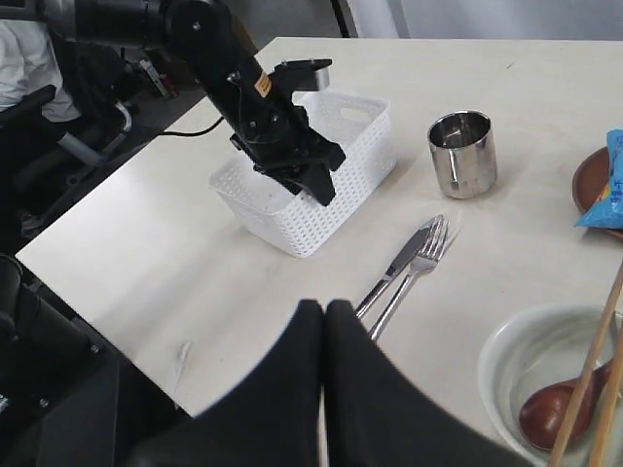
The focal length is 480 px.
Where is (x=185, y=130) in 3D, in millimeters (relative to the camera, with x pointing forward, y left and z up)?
(934, 244, 161)

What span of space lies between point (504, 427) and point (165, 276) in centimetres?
45.8

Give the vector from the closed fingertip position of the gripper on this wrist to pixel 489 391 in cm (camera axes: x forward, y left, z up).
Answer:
(23.1, -12.8, -9.5)

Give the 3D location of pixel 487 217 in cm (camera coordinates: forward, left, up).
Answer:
(52.5, -19.2, -0.4)

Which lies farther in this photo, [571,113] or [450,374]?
[571,113]

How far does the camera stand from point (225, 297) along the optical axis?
58.0cm

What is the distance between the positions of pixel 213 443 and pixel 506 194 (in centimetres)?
53.5

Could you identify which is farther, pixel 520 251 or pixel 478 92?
pixel 478 92

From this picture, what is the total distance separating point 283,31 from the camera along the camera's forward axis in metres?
3.072

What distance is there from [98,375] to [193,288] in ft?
0.474

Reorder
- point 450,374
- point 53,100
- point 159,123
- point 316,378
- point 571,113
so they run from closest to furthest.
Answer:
point 316,378
point 450,374
point 571,113
point 53,100
point 159,123

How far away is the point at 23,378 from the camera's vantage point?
548 mm

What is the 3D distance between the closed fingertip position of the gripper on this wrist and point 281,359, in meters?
0.036

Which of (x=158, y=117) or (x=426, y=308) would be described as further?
(x=158, y=117)

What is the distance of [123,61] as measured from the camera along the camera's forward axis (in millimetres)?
3032

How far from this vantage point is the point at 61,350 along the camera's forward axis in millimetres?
573

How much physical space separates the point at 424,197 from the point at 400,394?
521 millimetres

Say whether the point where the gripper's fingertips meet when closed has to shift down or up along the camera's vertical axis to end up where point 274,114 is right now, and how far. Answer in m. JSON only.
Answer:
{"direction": "up", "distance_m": 0.130}

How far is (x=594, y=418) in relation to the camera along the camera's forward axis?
309 millimetres

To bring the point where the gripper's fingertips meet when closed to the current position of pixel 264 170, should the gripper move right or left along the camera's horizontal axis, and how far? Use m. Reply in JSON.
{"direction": "left", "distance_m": 0.051}

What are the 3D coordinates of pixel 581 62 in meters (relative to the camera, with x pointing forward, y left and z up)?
(0.652, -0.364, 0.203)

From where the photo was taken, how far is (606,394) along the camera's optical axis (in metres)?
0.311

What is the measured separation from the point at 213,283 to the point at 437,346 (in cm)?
29.1

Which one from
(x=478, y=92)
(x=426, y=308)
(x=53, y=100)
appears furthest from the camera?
(x=53, y=100)

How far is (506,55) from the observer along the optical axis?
2.379ft

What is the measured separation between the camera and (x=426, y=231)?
53.8 centimetres

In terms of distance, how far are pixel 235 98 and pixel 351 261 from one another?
0.224 m
